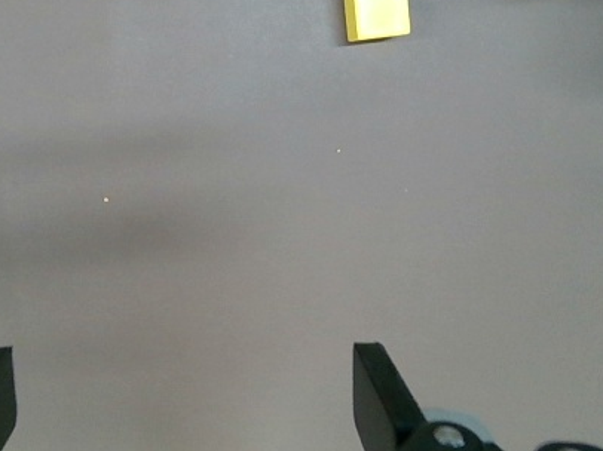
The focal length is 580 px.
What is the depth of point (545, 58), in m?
0.577
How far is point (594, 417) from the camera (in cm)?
63.5
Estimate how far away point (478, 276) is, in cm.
61.1
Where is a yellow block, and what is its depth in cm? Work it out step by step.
Position in the image: (375, 6)
Edges: (346, 14), (408, 7)
Size in the image = √((408 - 346)² + (14 - 7)²) = 62 px
Physical size ≈ 5.6 cm
Distance from the camera = focal length × physical size / size in the image = 580 × 5.6 / 62 = 52.4 cm
